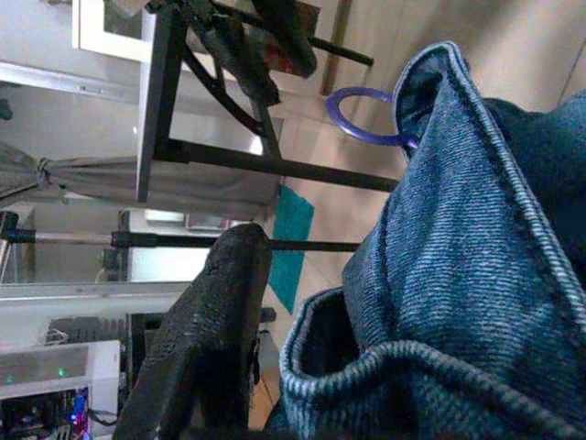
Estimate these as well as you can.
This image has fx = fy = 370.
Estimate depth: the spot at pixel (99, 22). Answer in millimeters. ~980mm.
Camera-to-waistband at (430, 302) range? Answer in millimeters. ~70mm.
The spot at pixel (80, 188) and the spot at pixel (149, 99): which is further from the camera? The spot at pixel (80, 188).
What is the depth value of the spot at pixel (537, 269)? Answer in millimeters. ~65mm.
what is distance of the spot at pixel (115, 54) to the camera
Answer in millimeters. ~1028mm.
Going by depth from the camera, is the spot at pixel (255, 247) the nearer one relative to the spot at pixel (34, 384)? Yes.
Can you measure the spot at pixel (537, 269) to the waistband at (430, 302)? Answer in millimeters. ~19mm.
